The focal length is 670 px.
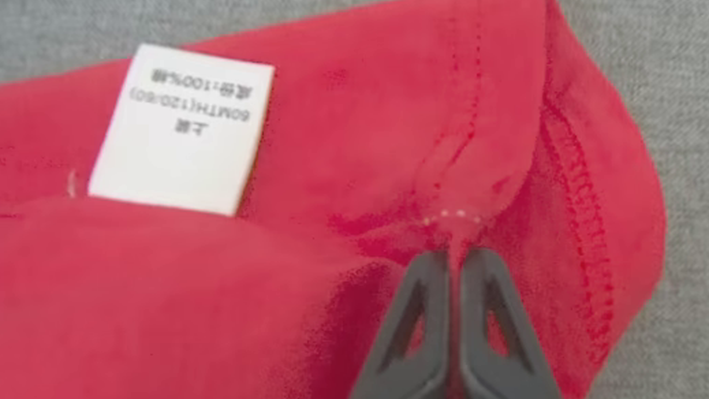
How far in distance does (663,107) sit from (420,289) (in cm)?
7.2

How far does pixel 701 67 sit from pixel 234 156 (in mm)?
95

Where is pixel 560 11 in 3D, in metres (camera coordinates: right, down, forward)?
(0.043, -0.040, 0.137)

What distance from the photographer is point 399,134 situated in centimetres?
12.8

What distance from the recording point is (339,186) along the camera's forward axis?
0.421 ft

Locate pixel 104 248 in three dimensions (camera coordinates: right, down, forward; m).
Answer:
(-0.042, 0.009, 0.123)

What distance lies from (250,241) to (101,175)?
0.033m

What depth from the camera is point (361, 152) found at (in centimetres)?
12.9

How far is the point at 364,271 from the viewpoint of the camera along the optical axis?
110mm

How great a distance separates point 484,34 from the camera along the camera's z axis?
129 mm

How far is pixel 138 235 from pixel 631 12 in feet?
0.347

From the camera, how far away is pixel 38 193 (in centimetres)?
13.8

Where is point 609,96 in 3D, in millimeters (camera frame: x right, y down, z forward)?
(50, -21, 127)

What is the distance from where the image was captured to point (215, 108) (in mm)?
134

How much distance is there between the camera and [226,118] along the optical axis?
0.440 ft

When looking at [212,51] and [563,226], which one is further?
[212,51]

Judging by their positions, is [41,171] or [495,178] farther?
[41,171]

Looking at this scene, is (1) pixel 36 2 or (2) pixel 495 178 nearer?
(2) pixel 495 178

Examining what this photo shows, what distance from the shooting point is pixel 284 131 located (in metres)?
0.135
